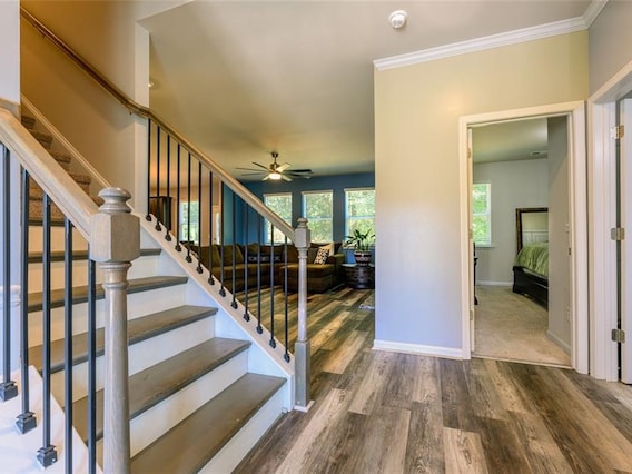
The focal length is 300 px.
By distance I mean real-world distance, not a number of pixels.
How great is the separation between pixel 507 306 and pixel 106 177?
4860 mm

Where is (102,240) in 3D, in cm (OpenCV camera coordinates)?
(-46, 1, 67)

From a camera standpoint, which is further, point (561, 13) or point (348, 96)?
point (348, 96)

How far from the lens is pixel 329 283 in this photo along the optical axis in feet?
18.2

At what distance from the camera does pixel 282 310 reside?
383 centimetres

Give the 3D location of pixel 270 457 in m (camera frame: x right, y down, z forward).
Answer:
(-0.20, 1.00, 1.37)

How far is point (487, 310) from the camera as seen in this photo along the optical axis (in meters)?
3.88

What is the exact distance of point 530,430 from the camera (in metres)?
1.49

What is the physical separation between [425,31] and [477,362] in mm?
2606

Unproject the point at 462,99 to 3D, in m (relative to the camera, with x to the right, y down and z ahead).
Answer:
(1.22, -1.14, 2.43)

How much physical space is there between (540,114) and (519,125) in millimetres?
2141

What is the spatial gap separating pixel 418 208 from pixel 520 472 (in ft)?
6.00

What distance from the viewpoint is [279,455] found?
4.52 feet

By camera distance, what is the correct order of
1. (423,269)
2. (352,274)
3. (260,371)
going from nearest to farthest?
(260,371) < (423,269) < (352,274)

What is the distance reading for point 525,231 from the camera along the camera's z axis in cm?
567

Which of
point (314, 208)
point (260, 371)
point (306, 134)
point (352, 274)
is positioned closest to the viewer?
point (260, 371)

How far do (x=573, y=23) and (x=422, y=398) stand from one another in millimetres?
2849

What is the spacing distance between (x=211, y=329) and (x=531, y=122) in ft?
15.0

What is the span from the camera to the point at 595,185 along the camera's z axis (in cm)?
199

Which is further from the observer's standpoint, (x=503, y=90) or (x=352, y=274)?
(x=352, y=274)

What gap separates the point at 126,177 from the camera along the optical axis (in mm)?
2387

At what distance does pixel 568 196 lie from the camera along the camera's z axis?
2.35 meters
